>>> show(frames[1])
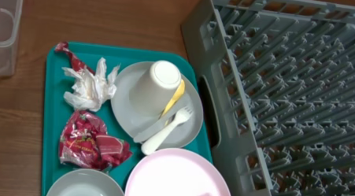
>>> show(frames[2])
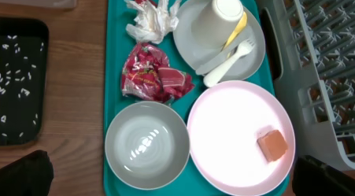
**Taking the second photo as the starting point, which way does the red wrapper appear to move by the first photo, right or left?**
left

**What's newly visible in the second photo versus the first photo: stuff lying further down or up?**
down

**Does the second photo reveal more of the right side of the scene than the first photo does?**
no

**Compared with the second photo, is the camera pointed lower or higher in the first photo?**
higher

